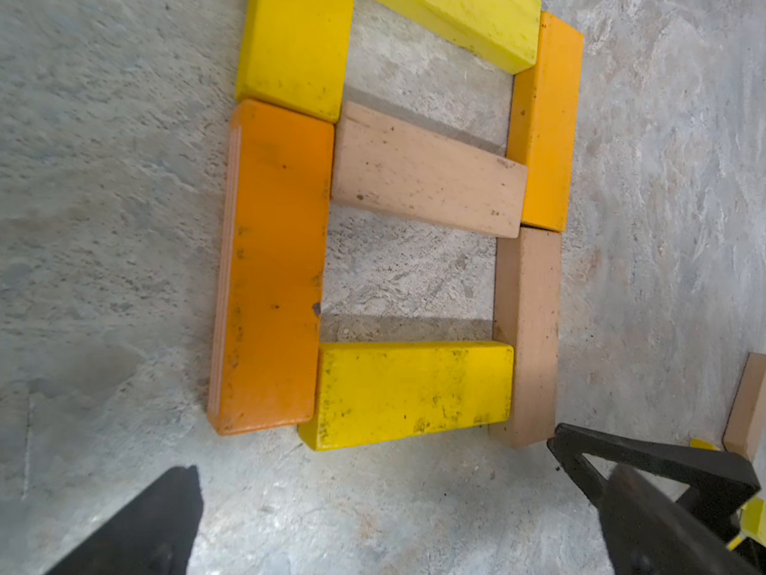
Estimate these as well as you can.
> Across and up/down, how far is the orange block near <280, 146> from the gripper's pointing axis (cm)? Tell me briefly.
It's 3 cm left and 5 cm up.
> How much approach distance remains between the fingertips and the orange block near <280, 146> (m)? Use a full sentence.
The remaining forward travel before the fingers are even with the orange block near <280, 146> is 0.06 m.
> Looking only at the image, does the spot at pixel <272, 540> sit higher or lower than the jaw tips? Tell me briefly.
The spot at pixel <272, 540> is lower in the image.
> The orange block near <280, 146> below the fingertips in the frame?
No.
